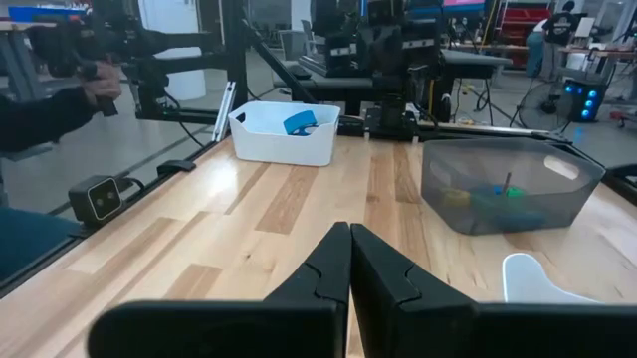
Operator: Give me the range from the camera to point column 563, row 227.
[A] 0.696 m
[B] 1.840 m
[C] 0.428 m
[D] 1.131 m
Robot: C
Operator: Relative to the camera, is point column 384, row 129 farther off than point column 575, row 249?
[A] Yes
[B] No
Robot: A
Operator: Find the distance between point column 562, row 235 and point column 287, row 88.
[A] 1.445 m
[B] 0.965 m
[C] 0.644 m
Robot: C
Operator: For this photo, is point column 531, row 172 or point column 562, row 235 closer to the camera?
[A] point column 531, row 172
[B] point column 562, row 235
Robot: B
